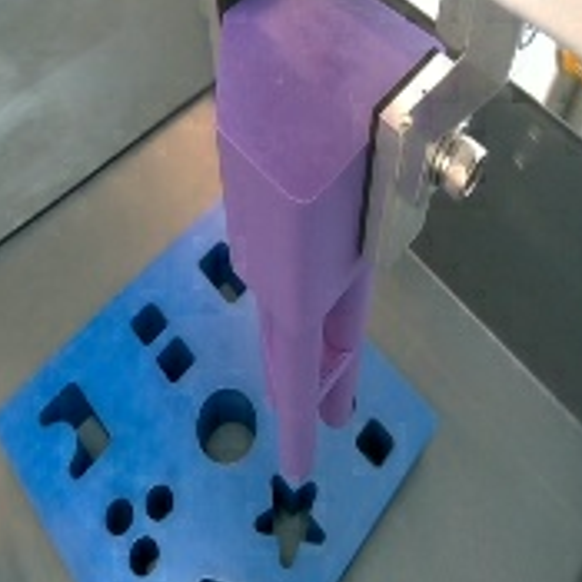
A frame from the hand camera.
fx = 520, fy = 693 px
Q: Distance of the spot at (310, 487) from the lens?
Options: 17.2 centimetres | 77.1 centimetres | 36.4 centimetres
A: 36.4 centimetres
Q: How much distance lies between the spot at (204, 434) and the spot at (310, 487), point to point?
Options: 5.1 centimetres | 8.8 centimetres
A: 8.8 centimetres
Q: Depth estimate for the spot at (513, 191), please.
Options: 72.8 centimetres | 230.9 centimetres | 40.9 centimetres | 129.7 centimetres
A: 40.9 centimetres
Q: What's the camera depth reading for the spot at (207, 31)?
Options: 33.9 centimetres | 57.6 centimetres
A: 57.6 centimetres
